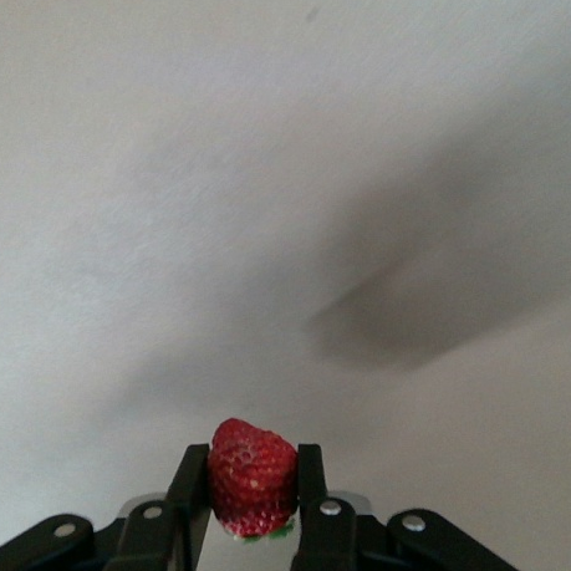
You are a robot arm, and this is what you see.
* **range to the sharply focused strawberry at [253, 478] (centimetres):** 13.1
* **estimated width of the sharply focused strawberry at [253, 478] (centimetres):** 2.5
